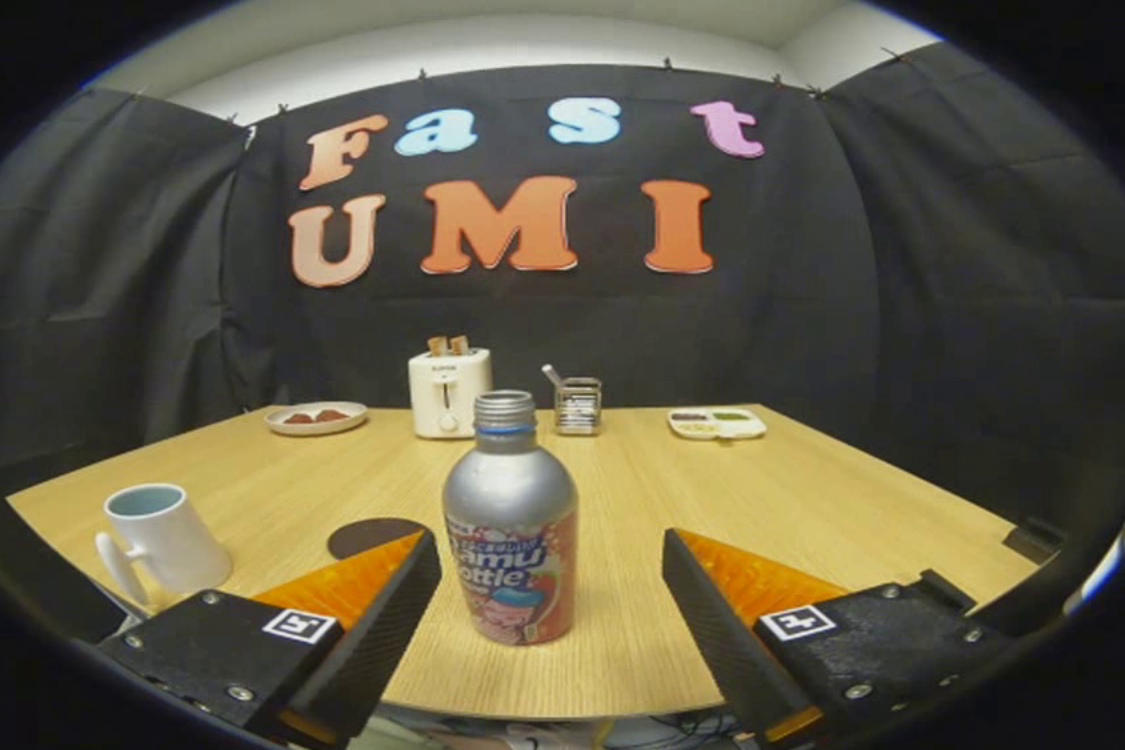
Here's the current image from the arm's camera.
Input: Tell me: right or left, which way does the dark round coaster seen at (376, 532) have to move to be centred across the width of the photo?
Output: right
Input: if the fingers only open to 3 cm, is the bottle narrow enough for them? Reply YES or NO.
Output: NO
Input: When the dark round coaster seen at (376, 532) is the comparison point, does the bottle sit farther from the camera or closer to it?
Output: closer
